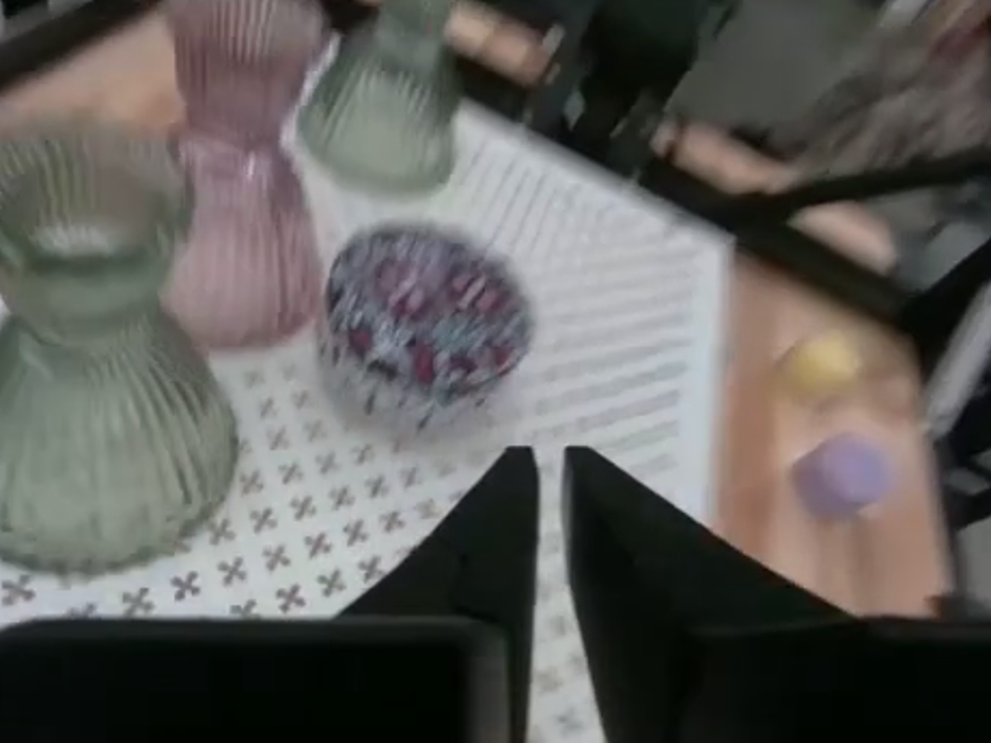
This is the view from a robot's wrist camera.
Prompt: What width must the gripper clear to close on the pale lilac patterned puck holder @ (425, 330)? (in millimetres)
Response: roughly 54 millimetres

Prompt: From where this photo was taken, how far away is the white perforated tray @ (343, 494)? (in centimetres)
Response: Its depth is about 19.7 centimetres.

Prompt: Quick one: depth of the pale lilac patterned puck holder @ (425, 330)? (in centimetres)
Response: It's roughly 19.1 centimetres from the lens.

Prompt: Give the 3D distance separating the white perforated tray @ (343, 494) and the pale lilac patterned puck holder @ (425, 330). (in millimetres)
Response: Roughly 52 millimetres in a straight line.

